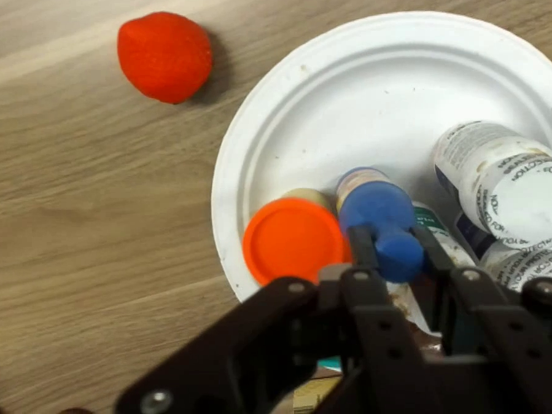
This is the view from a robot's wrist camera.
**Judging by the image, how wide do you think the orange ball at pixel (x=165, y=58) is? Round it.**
about 4 cm

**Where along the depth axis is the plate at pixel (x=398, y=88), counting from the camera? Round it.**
about 25 cm

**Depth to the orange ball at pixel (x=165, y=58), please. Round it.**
about 21 cm

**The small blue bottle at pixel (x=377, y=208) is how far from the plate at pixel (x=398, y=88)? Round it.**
about 10 cm

